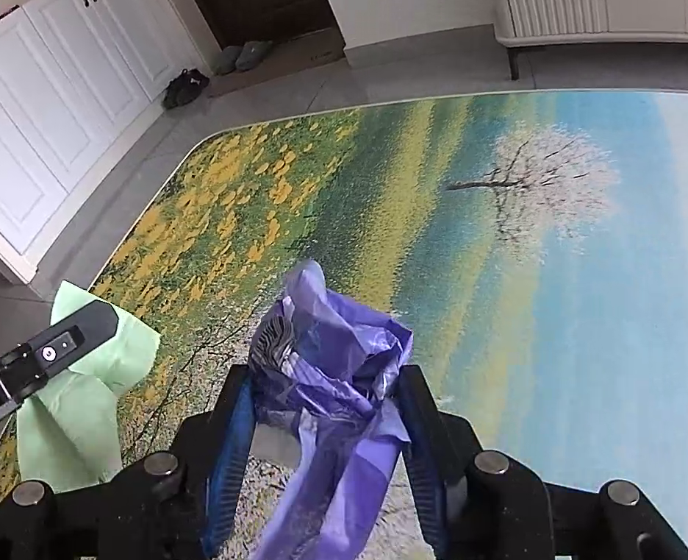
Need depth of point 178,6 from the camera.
About 2020 millimetres

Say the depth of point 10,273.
About 1502 millimetres

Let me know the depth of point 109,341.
About 179 millimetres

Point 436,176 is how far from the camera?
About 319 millimetres

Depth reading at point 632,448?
About 160 millimetres

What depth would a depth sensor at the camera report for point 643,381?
About 176 millimetres

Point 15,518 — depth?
About 56 millimetres

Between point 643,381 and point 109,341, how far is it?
About 245 millimetres

